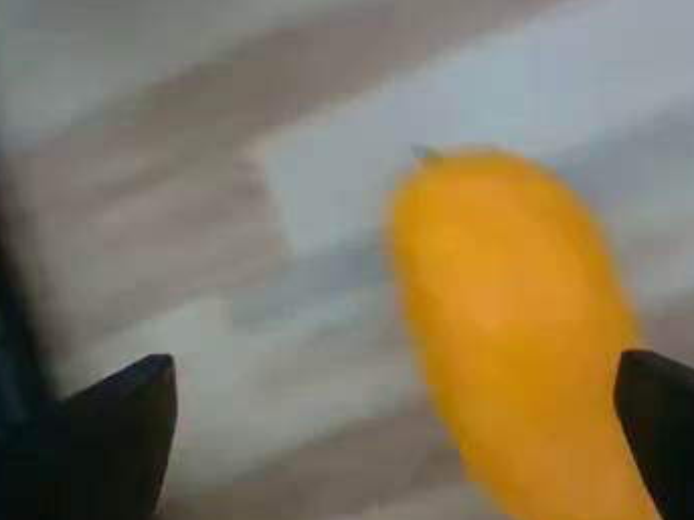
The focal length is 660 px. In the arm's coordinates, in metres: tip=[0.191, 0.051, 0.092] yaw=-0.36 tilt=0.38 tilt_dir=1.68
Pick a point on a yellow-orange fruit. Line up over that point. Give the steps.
Yellow-orange fruit: at (523, 344)
Where the gripper would land: (429, 323)
Error right in the picture ≈ 0.026 m
Error up in the picture ≈ -0.002 m
Picture right, in the arm's axes = (cos(yaw), sin(yaw)) = (cos(-0.36), sin(-0.36)) = (0.936, -0.352)
Picture up, in the arm's axes = (-sin(yaw), cos(yaw)) = (0.352, 0.936)
Move = error right * picture right + error up * picture up = 0.026 * (0.936, -0.352) + (-0.002) * (0.352, 0.936) = (0.024, -0.011) m
New position = tip + move = (0.191, 0.051) + (0.024, -0.011) = (0.215, 0.040) m
Distance to move = sqrt(0.024^2 + (-0.011)^2) = 0.026 m
Already lined up (within 0.02 m)? 0.026 >= 0.02, so no
